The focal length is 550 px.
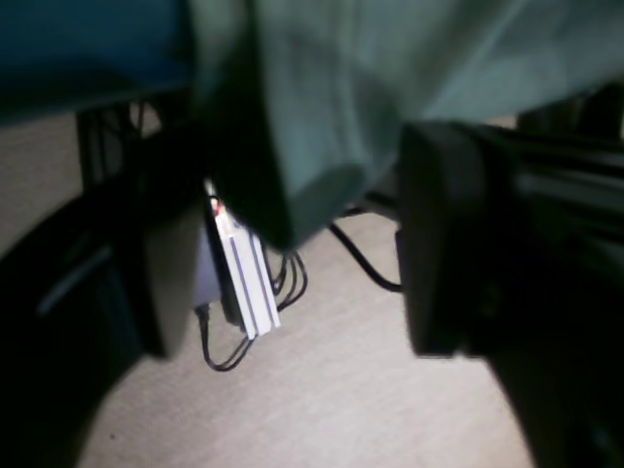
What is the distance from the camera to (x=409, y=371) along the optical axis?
1.238 metres

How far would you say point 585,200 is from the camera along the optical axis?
243mm

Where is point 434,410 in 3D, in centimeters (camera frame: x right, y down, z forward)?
(29.1, 41.4, 130.9)

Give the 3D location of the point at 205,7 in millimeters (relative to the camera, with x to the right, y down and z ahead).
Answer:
(-18, -38, 90)

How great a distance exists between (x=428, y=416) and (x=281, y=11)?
1.333 metres

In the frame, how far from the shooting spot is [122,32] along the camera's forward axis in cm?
8.5

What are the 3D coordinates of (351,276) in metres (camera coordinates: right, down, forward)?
(0.078, 0.084, 1.087)

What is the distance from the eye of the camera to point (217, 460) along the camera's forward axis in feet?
3.495

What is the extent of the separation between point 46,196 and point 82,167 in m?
0.061

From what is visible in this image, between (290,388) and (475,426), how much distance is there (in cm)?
56.4

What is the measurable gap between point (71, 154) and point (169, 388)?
0.442 metres

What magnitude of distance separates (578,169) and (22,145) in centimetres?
71.7

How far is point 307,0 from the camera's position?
93mm

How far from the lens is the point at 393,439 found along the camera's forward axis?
1.274 meters

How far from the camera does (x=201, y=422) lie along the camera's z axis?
1026 millimetres

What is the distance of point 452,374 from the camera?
4.265 feet

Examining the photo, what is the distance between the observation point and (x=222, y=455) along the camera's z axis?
1.067 m

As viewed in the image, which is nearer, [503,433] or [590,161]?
[590,161]

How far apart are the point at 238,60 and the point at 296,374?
1.050m
